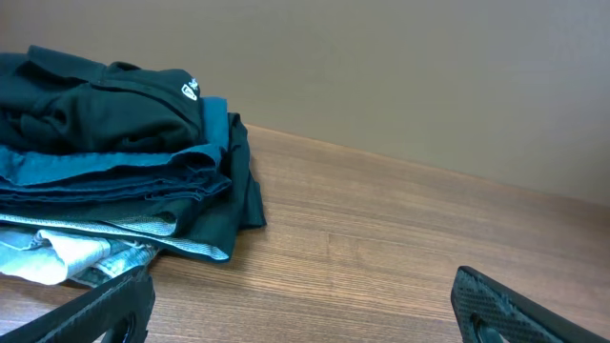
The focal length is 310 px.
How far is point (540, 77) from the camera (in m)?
0.559
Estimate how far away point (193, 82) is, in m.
0.401
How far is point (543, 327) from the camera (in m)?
0.061
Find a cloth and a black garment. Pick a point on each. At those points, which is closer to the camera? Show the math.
Cloth: at (48, 256), depth ≈ 23.7 cm
Black garment: at (81, 106), depth ≈ 26.6 cm
Comparison: 23.7 < 26.6
Closer: cloth
